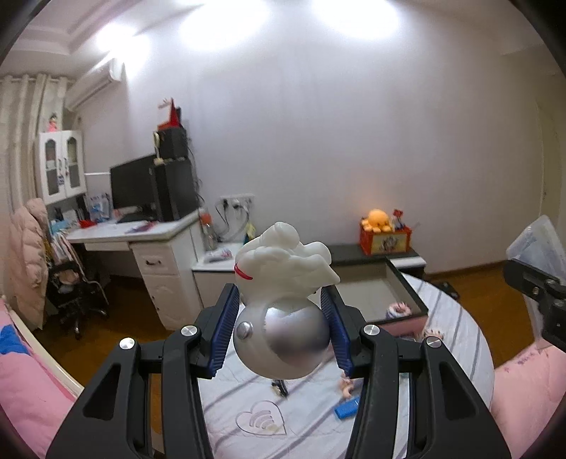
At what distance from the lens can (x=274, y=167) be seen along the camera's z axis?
4.624ft

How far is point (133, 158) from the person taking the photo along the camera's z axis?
147.4 centimetres

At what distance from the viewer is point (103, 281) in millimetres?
1803

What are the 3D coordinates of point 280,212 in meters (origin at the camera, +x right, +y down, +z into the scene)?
(0.020, -0.142, 1.504)

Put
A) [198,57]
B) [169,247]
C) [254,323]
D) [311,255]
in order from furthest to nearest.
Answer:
[198,57] → [169,247] → [311,255] → [254,323]

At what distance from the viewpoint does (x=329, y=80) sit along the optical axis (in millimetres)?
1177

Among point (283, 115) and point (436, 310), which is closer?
point (436, 310)

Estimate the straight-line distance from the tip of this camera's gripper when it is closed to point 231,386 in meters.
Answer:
0.263

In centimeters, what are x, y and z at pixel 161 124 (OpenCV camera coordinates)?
(-74.3, -68.8, 112.3)

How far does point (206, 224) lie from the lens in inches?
56.68

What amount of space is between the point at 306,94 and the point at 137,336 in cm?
205.7

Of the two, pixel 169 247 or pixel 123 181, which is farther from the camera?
pixel 123 181

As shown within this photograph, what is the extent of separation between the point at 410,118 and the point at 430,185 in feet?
1.711

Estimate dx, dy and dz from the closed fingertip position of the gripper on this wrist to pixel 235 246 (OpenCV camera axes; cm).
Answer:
(-29.2, 6.6, 136.9)

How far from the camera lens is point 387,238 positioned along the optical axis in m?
1.275

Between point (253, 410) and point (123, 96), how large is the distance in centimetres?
226.3

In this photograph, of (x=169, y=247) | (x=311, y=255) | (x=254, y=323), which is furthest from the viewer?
(x=169, y=247)

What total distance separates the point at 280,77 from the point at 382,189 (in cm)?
104.8

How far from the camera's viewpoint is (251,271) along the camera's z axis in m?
0.093

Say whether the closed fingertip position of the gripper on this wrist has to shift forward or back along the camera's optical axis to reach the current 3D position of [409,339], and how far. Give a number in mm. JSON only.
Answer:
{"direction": "forward", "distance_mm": 180}

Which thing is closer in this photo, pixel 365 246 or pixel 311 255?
pixel 311 255

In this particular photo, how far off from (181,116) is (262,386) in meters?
1.578

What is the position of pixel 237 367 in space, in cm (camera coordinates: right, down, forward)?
(-6.8, 22.8, 31.4)

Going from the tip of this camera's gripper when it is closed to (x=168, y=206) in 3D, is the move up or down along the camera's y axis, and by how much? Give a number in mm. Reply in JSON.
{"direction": "up", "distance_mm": 193}

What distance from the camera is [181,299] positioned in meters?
1.185

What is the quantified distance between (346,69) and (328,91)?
0.783 feet

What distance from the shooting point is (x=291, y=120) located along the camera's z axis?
4.258ft
